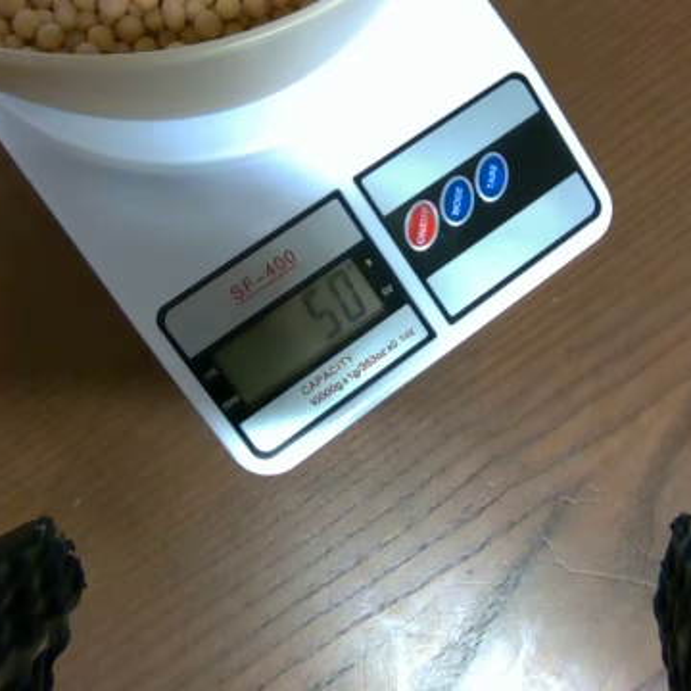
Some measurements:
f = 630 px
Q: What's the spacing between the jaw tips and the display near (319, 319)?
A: That's about 10.8 cm.
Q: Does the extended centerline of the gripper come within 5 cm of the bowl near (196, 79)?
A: No
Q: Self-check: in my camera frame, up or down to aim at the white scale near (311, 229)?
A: Up, as the camera sees it.
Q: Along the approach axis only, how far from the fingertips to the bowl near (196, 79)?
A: 4.8 cm in the pointing direction.
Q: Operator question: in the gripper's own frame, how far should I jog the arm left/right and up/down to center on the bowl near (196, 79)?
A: Move the gripper 3.0 cm left and 6.6 cm up.
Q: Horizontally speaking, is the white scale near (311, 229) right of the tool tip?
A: No
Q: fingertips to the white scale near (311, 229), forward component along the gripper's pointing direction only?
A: Still 11.8 cm.
